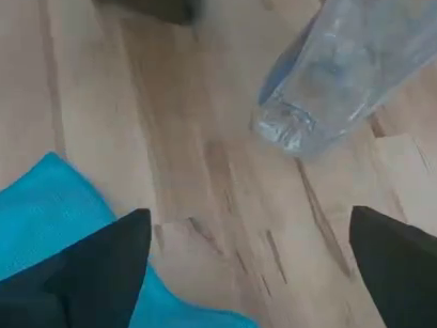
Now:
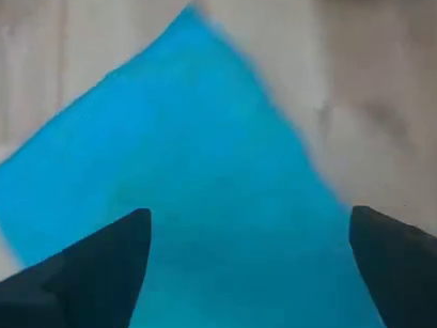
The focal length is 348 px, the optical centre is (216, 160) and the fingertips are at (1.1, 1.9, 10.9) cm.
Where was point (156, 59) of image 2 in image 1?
[21, 194]
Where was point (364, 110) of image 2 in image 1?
[184, 224]
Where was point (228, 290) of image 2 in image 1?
out of view
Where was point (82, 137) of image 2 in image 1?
out of view
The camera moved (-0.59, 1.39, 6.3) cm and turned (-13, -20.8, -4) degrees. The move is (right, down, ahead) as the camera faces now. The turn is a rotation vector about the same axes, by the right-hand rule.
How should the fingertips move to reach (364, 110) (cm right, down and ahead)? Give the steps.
Same point in image 1: (184, 224)
Lens distortion: small
With the camera's turn undone = (184, 224) rotated by (13, 20.8, 4) degrees = (311, 146)
Shift in x = 311 - 364 = -53 px
Pixels from centre = 311 - 216 = 95 px
Depth = (focal length × move right - pixels from centre × move ahead) / shift = (348 × (-0.59) - 95 × 6.3) / (-53) = (-205.32 - 598.5) / (-53) = -803.82 / (-53) = 15.2 cm
Right of the camera = (x - centre x) × depth / focal length = (364 - 216) × 15.2 / 348 = 6.5 cm
Down from the camera = (y - centre y) × depth / focal length = (110 - 160) × 15.2 / 348 = -2.2 cm
Offset = (right, down, depth) - fingertips = (6.5, -2.2, 15.2) - (1.1, 1.9, 10.9) = (5.4, -4.1, 4.3) cm
Would closing now pinch that exact spot? no
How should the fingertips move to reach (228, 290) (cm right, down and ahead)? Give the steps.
Same point in image 1: out of view, so can't triangulate
Estimated depth ≈ 14.9 cm
Right of the camera = (x - centre x) × depth / focal length = (228 - 216) × 14.9 / 348 = 0.5 cm
Down from the camera = (y - centre y) × depth / focal length = (290 - 160) × 14.9 / 348 = 5.6 cm
Offset = (right, down, depth) - fingertips = (0.5, 5.6, 14.9) - (1.1, 1.9, 10.9) = (-0.6, 3.7, 4.0) cm
Would closing now pinch that exact spot? no
